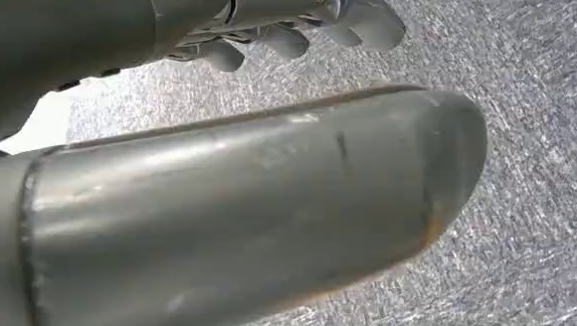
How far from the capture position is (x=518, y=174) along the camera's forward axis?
52.8cm

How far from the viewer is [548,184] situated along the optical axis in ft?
1.657

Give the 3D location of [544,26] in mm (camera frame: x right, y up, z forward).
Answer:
(332, 177, 536)

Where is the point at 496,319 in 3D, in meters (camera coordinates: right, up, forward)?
(0.253, -0.190, 0.522)

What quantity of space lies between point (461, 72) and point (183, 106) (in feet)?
2.089

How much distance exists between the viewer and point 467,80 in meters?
0.591

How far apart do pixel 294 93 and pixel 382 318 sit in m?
0.411

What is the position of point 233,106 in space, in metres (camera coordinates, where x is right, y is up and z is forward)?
(-0.115, 0.118, 0.890)

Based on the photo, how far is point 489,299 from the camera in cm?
53.0

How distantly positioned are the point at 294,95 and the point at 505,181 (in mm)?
394

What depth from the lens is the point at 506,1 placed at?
0.573 m

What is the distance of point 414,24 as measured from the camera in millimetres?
661

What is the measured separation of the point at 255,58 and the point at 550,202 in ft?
1.968

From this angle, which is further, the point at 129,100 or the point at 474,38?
the point at 129,100

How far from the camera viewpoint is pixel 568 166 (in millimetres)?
495

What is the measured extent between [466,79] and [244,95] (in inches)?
17.53

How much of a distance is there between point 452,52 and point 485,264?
0.985 ft

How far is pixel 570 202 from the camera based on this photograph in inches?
19.22

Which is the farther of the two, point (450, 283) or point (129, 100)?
point (129, 100)

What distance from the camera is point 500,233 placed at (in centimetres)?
53.3
